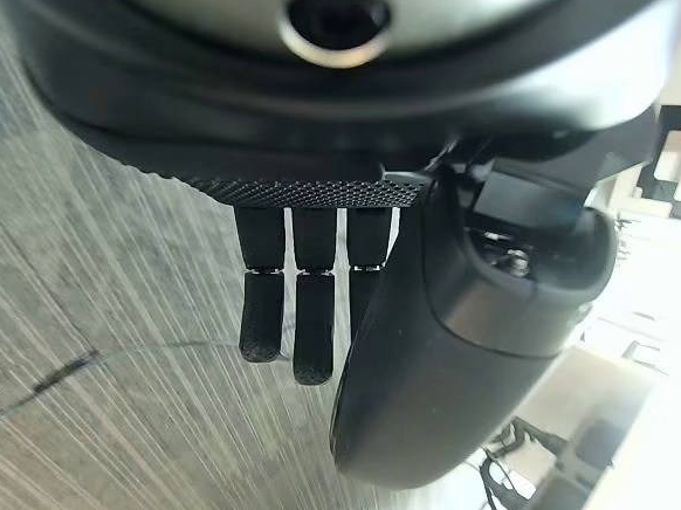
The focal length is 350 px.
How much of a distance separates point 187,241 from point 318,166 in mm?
668

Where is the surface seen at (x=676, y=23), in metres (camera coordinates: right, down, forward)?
(0.045, -0.031, 0.047)

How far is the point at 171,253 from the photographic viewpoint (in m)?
0.664

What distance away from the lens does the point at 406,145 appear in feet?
0.207

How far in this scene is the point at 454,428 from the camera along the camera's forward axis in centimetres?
7.9

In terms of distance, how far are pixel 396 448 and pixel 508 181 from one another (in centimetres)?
6.8

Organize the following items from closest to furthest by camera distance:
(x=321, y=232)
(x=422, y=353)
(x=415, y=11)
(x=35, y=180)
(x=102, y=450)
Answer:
(x=415, y=11) → (x=422, y=353) → (x=321, y=232) → (x=35, y=180) → (x=102, y=450)

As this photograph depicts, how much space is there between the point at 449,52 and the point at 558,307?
0.046 meters

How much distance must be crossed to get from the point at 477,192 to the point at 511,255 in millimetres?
14

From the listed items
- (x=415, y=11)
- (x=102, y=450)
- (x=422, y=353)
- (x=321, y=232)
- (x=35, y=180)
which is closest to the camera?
(x=415, y=11)

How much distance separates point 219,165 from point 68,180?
60.8 cm

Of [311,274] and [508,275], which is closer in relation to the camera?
[508,275]

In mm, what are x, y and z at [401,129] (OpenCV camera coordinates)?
(10, -21, 61)

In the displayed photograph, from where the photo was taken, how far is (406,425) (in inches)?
3.25

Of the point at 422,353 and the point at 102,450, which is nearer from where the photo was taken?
the point at 422,353

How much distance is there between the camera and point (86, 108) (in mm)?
64

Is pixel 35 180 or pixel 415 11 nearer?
pixel 415 11

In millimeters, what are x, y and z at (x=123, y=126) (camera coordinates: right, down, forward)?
(-38, -23, 65)

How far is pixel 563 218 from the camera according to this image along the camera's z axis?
6.6 centimetres

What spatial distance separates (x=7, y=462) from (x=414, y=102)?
89.1 centimetres

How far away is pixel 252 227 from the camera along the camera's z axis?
0.147 m

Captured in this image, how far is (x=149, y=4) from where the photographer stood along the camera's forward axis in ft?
0.175

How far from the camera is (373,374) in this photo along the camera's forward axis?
0.271 feet
